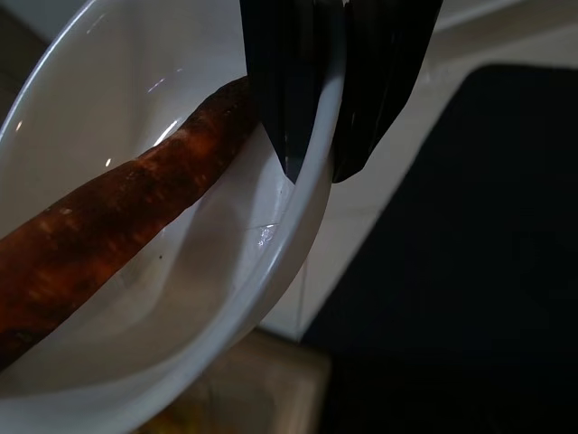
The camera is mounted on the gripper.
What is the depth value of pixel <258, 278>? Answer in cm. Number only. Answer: 6.5
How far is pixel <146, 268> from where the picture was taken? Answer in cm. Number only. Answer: 13.8
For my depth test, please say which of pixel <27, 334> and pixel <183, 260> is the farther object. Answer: pixel <183, 260>
